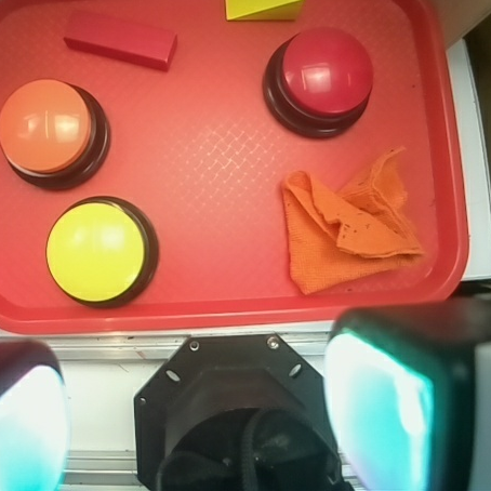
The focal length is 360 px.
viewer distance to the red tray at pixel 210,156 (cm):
30
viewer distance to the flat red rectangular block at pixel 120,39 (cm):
30
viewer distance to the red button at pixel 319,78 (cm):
27
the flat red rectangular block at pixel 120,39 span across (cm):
3
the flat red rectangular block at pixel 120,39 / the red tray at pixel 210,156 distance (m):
0.13
